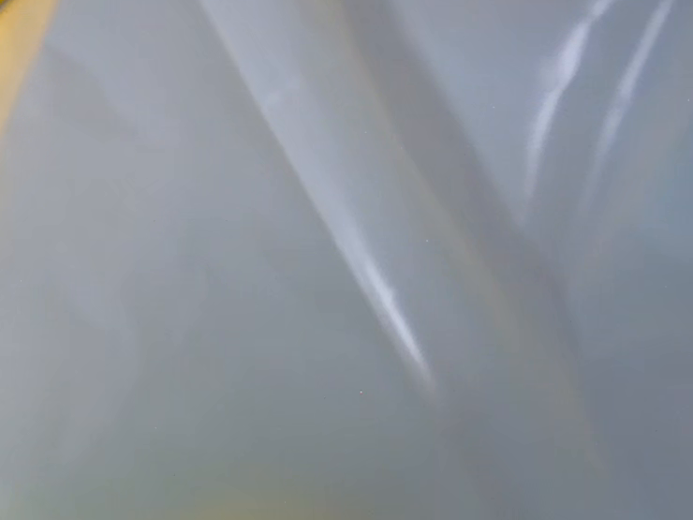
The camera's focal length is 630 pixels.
Given 0.3 meters, is pixel (544, 66) nearer the camera than that?

yes

Given 0.22 meters, is pixel (650, 142) nearer the camera than that?

yes

Given 0.1 meters, is pixel (601, 240) nearer the camera than that?

no

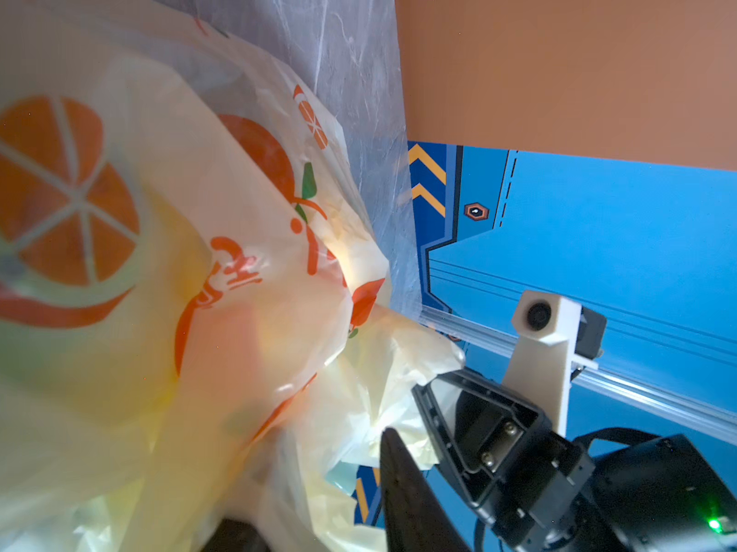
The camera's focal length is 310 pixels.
Given 0.5 meters, is pixel (520, 45) nearer the camera than that?

yes

Given 0.08 meters, is pixel (325, 151) nearer the camera than that?

no

Given 0.1 meters, is pixel (691, 510) nearer the camera than that?

no

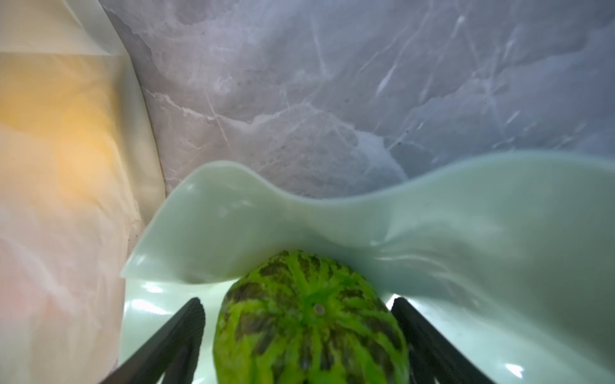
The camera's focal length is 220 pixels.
Given 0.04 meters, is pixel (417, 181) nearer the camera than that?

no

Given 0.033 meters, is pixel (272, 298) nearer the camera than that?

no

Given 0.04 meters, is pixel (76, 351) nearer the camera than that?

no

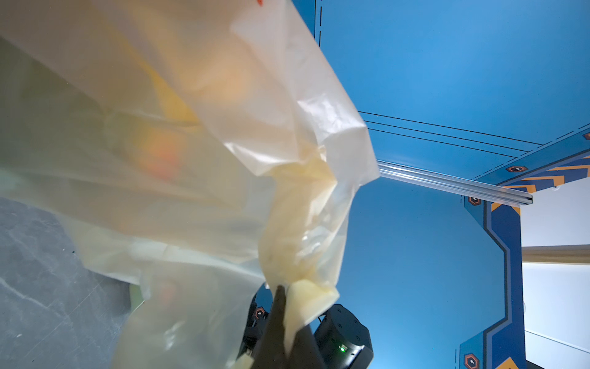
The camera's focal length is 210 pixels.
Given 0.22 meters, is pixel (400, 57) nearer the camera than that?

no

Given 2 meters, is pixel (436, 345) nearer the camera than that?

yes

Given 0.4 meters, is pixel (353, 242) nearer the camera than that?

no

